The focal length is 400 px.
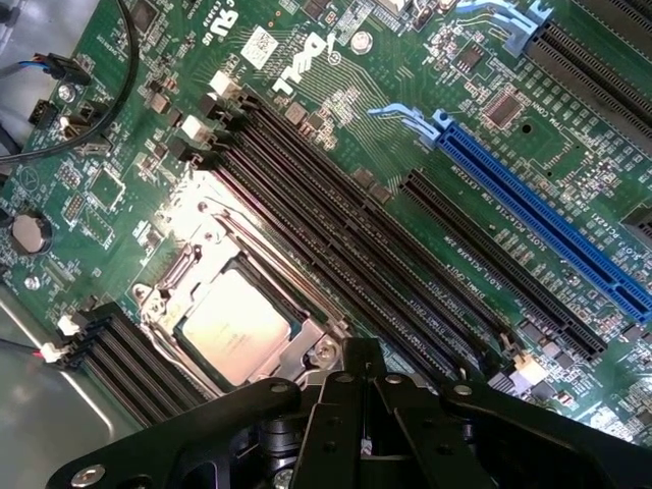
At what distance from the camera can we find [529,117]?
137 millimetres

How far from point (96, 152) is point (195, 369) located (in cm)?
11.1

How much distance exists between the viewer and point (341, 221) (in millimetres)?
157

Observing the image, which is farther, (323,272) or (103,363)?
(103,363)

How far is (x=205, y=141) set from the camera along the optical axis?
0.156 metres

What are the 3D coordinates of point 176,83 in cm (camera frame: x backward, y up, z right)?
(-17.2, 7.2, -6.4)

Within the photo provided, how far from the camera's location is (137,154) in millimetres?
183

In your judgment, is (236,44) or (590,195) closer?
(590,195)

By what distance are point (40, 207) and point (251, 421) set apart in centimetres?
18.3

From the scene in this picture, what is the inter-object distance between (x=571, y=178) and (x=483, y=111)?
0.124ft

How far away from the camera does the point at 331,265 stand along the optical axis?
0.531 feet

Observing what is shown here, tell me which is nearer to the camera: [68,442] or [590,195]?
[590,195]

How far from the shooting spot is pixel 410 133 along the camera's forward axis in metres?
0.149

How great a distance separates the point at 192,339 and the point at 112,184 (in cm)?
8.3

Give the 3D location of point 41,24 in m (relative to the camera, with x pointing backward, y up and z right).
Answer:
(-0.205, 0.116, -0.147)

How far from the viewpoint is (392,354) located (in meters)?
0.164

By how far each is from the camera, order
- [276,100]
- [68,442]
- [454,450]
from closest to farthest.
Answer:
[454,450] → [276,100] → [68,442]

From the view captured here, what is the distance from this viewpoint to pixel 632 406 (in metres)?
0.142

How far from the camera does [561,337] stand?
5.32 inches

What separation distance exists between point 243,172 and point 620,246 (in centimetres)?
14.2

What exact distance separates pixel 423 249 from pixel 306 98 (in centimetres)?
7.4

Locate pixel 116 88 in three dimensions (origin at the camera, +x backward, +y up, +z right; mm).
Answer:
(-180, 73, -95)

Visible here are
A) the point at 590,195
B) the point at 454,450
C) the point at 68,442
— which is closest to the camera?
the point at 454,450
